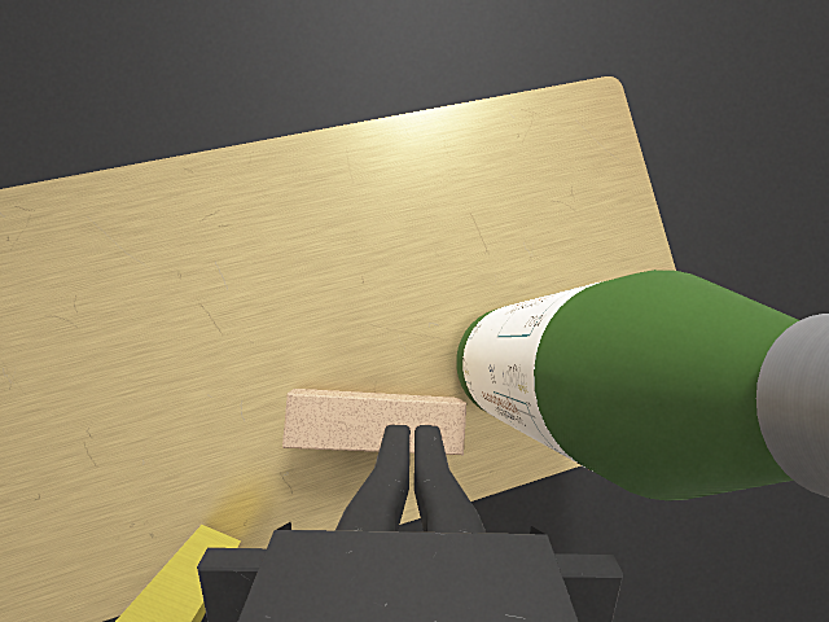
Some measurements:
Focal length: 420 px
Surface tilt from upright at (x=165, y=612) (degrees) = 0 degrees
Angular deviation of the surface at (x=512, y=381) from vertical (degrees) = 0 degrees
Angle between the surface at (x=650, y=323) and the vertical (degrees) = 26 degrees
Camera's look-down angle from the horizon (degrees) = 82 degrees
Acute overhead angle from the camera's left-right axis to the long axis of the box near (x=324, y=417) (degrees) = 4 degrees
